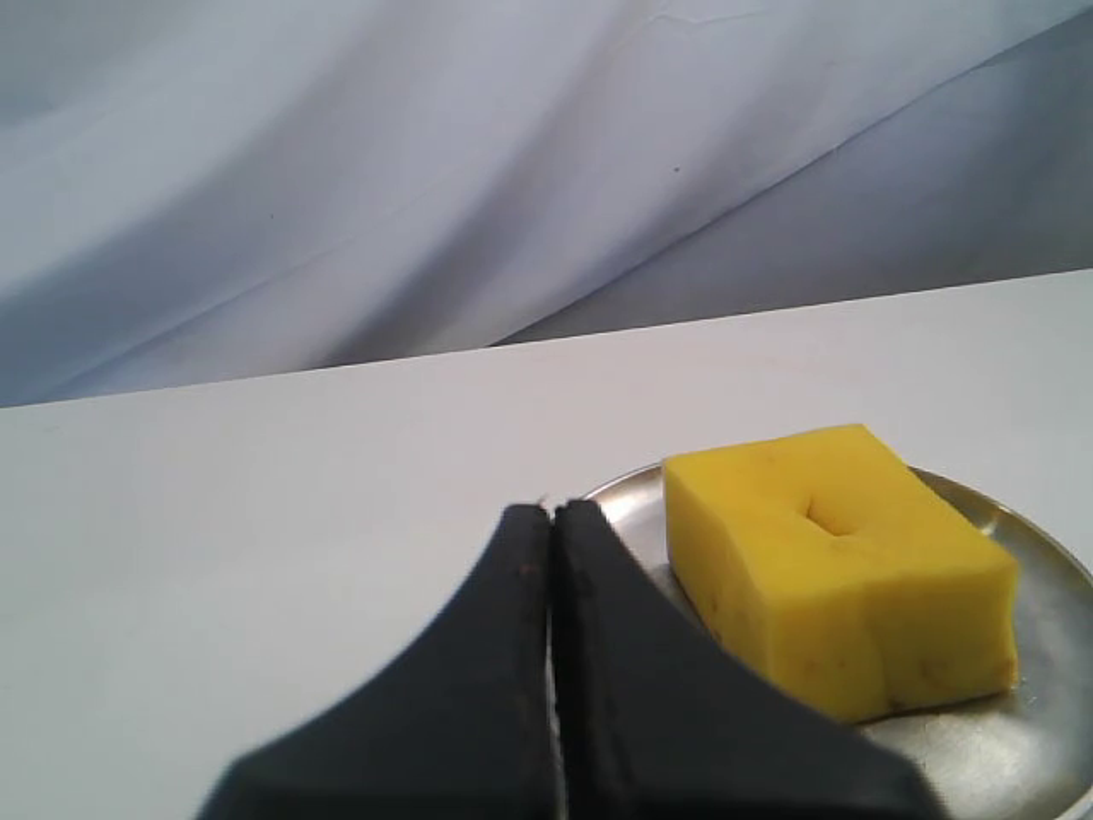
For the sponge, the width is 4 inches.
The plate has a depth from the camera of 9 inches.
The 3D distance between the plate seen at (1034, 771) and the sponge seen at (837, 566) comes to 3 inches.
